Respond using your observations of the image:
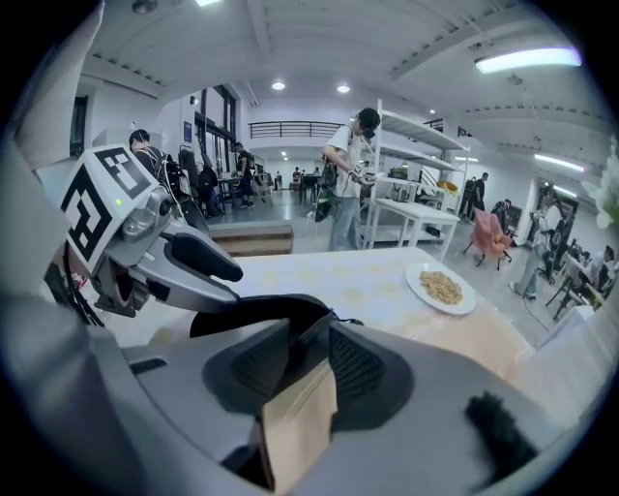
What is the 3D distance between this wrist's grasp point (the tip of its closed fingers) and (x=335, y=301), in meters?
0.126

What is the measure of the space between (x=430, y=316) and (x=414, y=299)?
0.040 metres

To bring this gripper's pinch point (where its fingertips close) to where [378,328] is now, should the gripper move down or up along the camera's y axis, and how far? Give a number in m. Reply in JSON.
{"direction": "down", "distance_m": 0.054}

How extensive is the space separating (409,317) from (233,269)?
0.847 feet

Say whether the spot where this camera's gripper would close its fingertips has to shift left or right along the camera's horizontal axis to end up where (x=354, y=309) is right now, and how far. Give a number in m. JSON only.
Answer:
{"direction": "right", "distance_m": 0.070}

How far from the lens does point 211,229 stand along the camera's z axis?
2141 millimetres

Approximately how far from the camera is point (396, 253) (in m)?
0.361

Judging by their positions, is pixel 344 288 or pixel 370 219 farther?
pixel 370 219

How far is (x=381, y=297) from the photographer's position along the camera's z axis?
0.224 meters

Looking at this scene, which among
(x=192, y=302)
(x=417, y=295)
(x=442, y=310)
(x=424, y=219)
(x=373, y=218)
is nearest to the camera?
(x=192, y=302)

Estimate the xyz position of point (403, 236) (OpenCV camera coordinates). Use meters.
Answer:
(1.362, -0.186, 1.953)

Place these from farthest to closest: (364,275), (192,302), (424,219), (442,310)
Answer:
(424,219)
(364,275)
(442,310)
(192,302)

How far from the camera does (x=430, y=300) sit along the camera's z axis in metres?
0.199

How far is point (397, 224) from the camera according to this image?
258.0 cm

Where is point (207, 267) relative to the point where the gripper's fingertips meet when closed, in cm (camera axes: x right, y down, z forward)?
(-12.9, -2.9, 6.0)

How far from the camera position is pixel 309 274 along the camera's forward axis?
28.2 centimetres

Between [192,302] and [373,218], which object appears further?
[373,218]

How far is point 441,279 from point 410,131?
2.530 meters

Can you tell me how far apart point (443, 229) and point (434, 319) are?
10.829ft

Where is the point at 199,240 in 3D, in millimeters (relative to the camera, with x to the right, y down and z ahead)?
(-139, -11, 154)

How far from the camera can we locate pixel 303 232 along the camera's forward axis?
2.484 metres

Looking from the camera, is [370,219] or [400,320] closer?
[400,320]

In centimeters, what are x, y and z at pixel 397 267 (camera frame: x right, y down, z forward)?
(19.4, 4.2, 30.0)

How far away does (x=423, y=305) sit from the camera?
0.653 feet

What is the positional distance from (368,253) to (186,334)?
401 millimetres

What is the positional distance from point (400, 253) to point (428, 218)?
104.5 cm

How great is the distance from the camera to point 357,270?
0.963 ft
